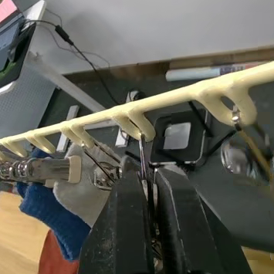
the spot at pixel [168, 192] depth from viewpoint (inches): 3.2
the spot at pixel [174, 67] depth from viewpoint (inches): 55.3
the spot at pixel [181, 147] depth from viewpoint (inches): 44.4
the spot at pixel [129, 233] depth from viewpoint (inches): 2.6
the spot at pixel [224, 67] depth from viewpoint (inches): 49.1
